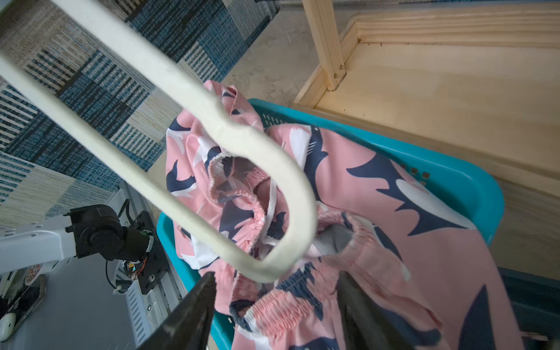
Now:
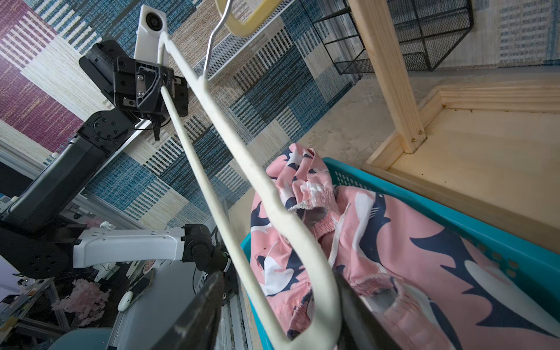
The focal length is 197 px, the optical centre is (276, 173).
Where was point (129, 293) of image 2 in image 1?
[10, 315]
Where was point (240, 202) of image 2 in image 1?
[154, 169]
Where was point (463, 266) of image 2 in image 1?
[395, 185]
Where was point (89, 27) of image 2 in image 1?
out of view
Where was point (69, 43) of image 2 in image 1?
out of view
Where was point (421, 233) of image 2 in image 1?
[356, 162]
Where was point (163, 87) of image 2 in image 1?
out of view
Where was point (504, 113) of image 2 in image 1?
[405, 46]
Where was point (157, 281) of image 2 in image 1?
[51, 289]
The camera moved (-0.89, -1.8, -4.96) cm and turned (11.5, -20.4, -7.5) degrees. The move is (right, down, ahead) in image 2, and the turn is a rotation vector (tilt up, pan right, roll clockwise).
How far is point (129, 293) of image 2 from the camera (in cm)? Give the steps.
Match in image 1: (10, 315)
Lens distortion: small, but non-square pixels can throw off triangulation
Depth by eye ≈ 76.9 cm
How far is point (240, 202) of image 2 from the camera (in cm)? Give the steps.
Match in image 1: (154, 169)
Lens distortion: small
Corrected for the turn = (154, 169) rotated by (-11.5, 20.4, 7.5) degrees = (235, 197)
Disparity in x = 235 − 240 = -5 px, too small to triangulate
Depth by eye ≈ 75.3 cm
